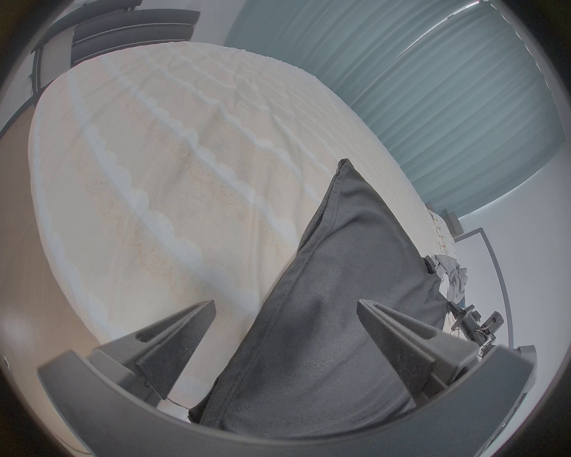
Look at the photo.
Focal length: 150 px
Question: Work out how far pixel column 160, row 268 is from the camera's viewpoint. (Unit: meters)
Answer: approximately 0.083 meters

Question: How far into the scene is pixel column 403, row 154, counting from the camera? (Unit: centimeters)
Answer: approximately 113.5 centimeters

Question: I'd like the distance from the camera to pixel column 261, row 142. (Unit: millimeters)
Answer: approximately 181 millimeters

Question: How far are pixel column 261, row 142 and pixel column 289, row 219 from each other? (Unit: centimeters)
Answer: approximately 10.8 centimeters

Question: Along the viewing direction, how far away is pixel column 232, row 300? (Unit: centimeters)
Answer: approximately 10.0 centimeters

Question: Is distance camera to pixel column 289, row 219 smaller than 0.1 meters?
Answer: no

